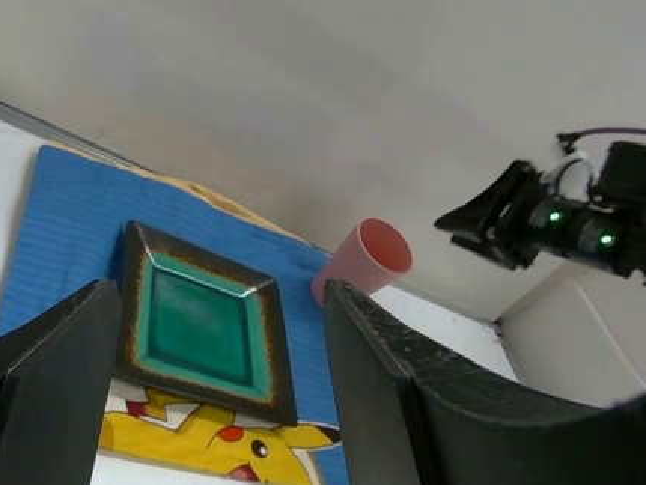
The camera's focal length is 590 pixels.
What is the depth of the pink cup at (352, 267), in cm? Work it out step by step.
True size ≈ 13.9 cm
Endpoints: (314, 295), (400, 234)
Size in pixels = √((400 − 314)² + (295 − 234)²) = 105 px
Depth = focal length × true size ÷ size in pixels = 590 × 13.9 ÷ 105 = 78.1 cm
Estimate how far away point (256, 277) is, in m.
0.725
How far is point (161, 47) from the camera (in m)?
0.696
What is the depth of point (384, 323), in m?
0.110
